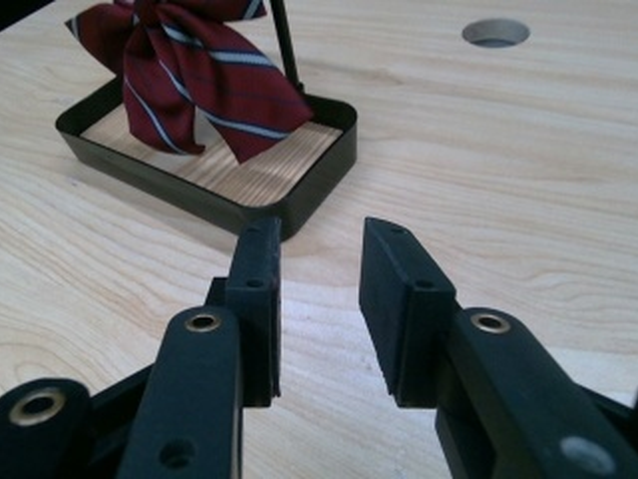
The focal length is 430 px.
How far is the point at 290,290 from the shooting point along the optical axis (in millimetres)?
213

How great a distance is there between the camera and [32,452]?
4.8cm

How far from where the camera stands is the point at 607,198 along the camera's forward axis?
231 mm

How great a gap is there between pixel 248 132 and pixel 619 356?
0.649ft

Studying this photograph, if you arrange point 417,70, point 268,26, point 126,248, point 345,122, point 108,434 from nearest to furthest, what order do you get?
point 108,434 < point 126,248 < point 345,122 < point 417,70 < point 268,26

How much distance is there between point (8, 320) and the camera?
0.715 feet

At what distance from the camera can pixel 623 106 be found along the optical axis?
276mm

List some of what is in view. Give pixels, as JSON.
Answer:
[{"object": "striped tie", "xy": [194, 74]}]

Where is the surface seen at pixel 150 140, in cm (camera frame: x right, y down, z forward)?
(-11.1, -6.5, 27.6)

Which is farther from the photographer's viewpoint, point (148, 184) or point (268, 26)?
point (268, 26)

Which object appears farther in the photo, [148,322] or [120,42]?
[120,42]

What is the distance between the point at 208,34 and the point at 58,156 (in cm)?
17.9

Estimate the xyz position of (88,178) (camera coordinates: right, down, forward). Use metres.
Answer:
(-0.160, -0.042, 0.288)

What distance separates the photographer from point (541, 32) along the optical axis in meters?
0.343

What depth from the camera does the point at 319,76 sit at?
0.338 meters

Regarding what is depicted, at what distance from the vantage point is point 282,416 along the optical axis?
17.4cm

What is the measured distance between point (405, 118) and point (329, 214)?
97 mm

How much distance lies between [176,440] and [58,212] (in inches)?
10.69
